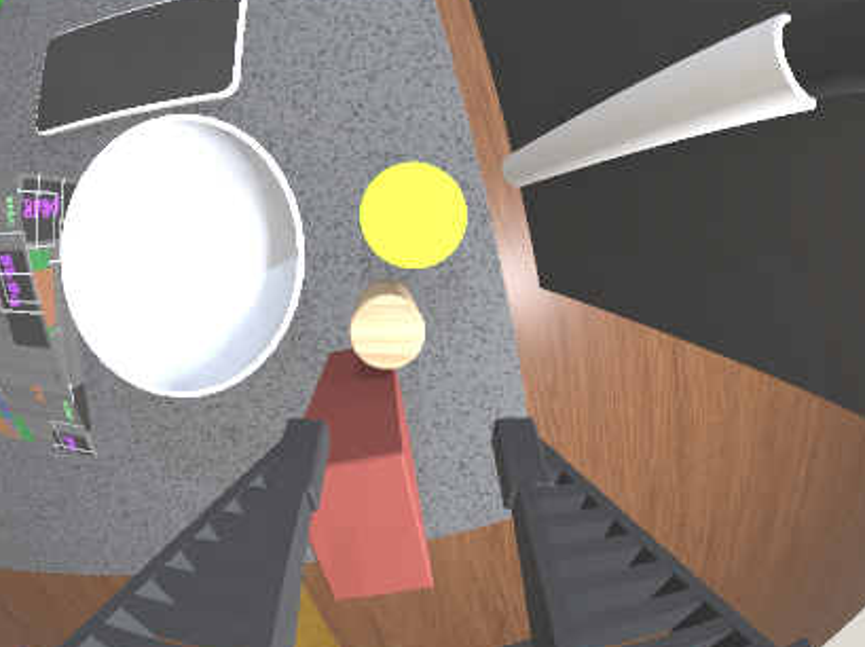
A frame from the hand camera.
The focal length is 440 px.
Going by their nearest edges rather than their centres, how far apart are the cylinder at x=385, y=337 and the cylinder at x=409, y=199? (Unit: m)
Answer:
0.010 m
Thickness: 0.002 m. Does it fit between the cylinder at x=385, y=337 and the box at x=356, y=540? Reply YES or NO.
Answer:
YES
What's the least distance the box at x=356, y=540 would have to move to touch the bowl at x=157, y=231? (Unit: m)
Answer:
0.026 m
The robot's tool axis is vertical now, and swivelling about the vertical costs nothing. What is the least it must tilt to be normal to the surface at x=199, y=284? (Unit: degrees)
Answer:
0 deg
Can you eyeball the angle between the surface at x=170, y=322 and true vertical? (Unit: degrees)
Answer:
51 deg
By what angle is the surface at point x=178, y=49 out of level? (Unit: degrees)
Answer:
0 deg
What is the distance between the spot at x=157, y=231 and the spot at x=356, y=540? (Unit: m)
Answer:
0.209 m
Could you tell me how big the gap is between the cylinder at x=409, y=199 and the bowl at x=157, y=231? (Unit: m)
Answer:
0.030 m
